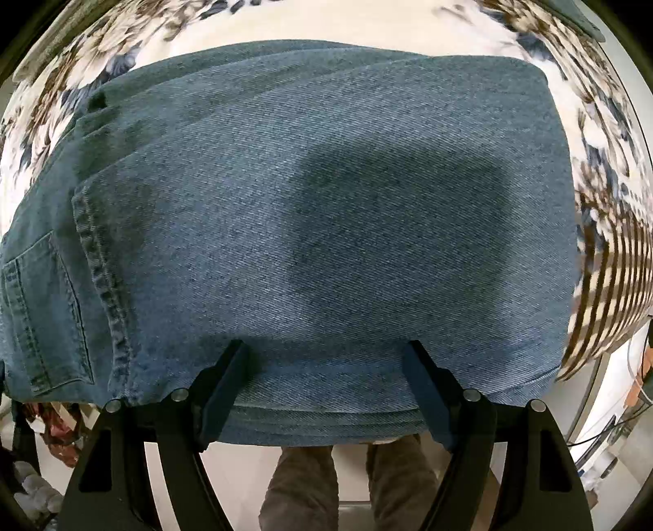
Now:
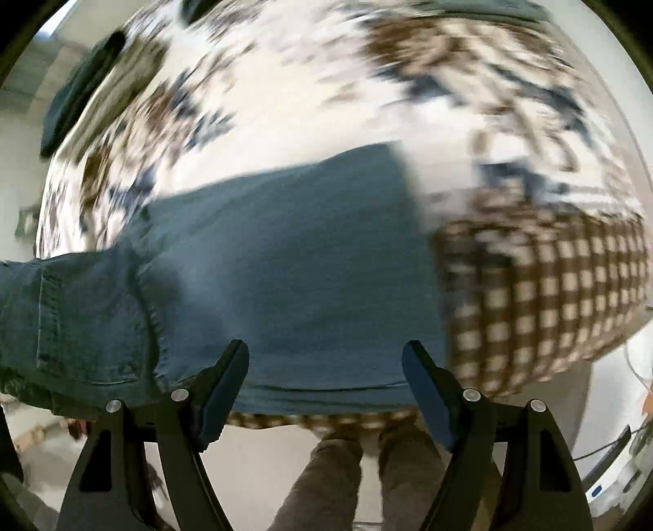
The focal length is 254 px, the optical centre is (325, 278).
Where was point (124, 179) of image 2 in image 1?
[88, 74]
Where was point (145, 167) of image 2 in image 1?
[124, 50]
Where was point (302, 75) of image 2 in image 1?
out of view
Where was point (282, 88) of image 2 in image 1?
out of view
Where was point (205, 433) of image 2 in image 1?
on the gripper
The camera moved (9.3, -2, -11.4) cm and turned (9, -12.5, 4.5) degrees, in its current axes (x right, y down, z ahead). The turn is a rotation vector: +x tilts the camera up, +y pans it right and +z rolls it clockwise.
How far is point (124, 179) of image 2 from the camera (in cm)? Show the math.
Match in image 1: (88, 74)
Lens distortion: too large to triangulate
Depth ≈ 30.7 cm
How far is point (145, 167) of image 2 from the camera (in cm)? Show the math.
Match in image 1: (124, 50)
Lens distortion: too large to triangulate
Depth ≈ 29.2 cm
